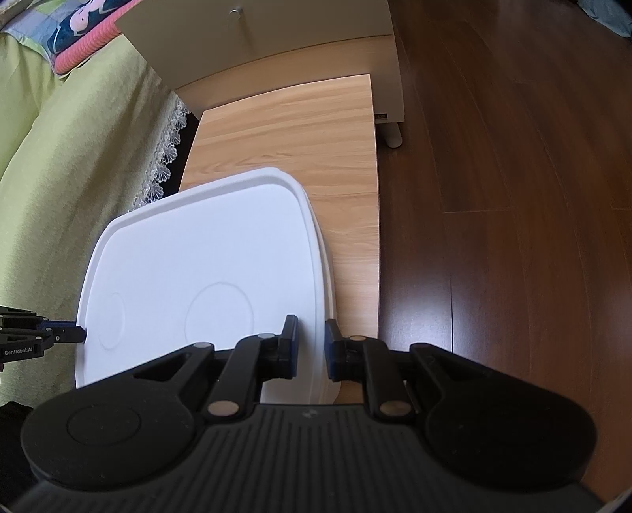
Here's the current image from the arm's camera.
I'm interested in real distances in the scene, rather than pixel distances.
distance from pixel (x=89, y=287) to pixel (x=117, y=319) = 7.0 centimetres
pixel (x=89, y=287) or pixel (x=160, y=437) farther away = pixel (x=89, y=287)
pixel (x=117, y=319) range from camera = 20.6 centimetres
lens-to-pixel (x=248, y=421) distance = 5.3 centimetres
camera range to pixel (x=126, y=357) = 18.7 centimetres
depth at pixel (x=475, y=252) = 47.2 centimetres
line length pixel (x=248, y=421) to pixel (x=160, y=437) = 1.9 centimetres
